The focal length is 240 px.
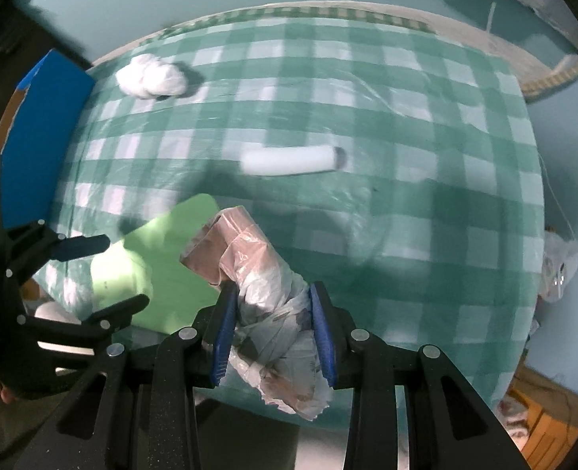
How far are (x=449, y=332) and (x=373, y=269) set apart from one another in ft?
0.28

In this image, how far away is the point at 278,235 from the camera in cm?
17.9

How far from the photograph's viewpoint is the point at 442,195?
0.531ft

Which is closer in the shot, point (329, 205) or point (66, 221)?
point (329, 205)

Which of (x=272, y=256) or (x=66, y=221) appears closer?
(x=272, y=256)

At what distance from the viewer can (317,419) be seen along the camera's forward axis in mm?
158

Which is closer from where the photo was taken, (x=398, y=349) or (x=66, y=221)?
(x=398, y=349)

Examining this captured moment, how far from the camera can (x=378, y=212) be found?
6.64 inches

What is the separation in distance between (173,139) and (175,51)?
0.483 ft

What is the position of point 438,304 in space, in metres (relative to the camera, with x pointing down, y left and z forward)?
(0.053, -0.113, 0.154)

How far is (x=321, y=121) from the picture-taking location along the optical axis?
0.601 feet

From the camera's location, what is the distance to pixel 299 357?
0.329 feet

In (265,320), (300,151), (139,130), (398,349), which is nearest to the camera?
(398,349)

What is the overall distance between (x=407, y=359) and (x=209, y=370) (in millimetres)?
66

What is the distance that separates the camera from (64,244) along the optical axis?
0.13 m

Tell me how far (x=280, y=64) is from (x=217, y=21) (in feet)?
0.47

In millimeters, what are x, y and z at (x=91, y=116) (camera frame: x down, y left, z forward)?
(-171, 285, 237)

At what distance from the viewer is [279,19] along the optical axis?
0.667 ft

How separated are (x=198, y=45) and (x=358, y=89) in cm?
20.2

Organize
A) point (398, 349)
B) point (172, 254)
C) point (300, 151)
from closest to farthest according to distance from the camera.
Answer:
point (398, 349) < point (300, 151) < point (172, 254)

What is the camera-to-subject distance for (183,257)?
0.404ft

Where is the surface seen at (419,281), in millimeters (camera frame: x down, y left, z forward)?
(34, -96, 159)

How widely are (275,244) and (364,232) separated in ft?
0.21
